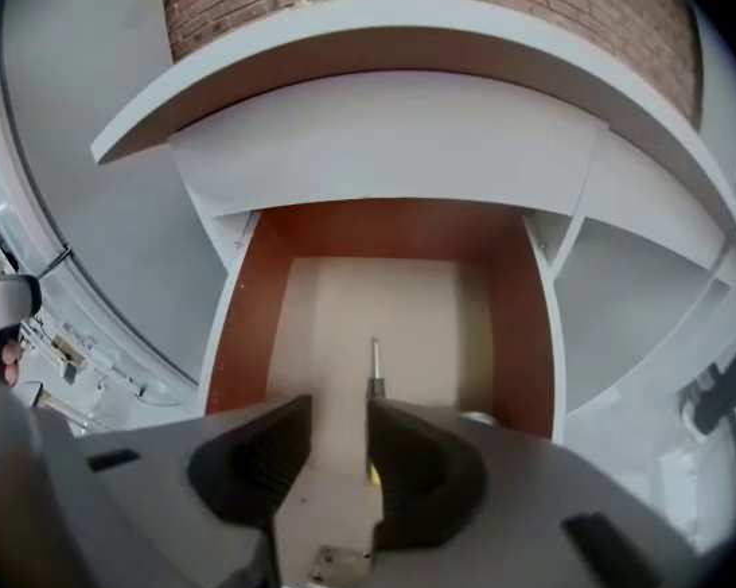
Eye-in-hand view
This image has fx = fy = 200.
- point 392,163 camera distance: 0.115 meters
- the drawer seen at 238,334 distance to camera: 0.174 meters
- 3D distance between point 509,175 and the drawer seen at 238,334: 0.257 meters
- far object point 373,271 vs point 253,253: point 373,271
